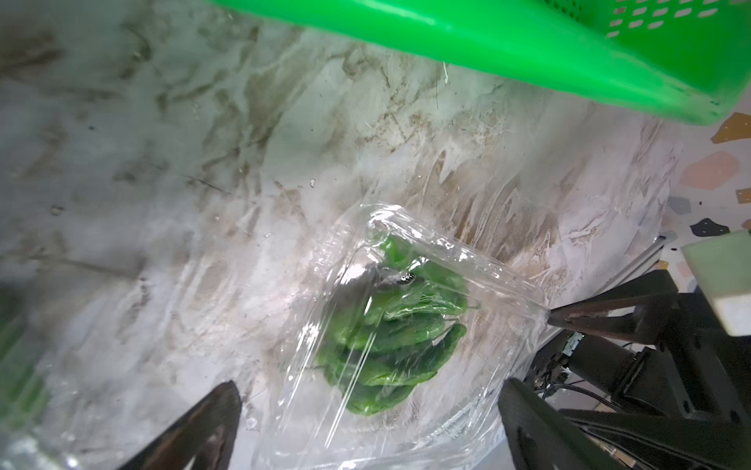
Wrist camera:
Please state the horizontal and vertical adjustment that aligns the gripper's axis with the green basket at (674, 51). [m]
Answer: right by 0.205 m, up by 0.116 m
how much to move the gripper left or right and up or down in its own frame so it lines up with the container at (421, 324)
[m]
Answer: right by 0.038 m, down by 0.055 m
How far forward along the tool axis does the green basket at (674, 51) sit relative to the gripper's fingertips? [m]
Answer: 0.152 m
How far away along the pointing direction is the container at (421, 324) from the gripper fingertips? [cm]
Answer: 9.1 cm
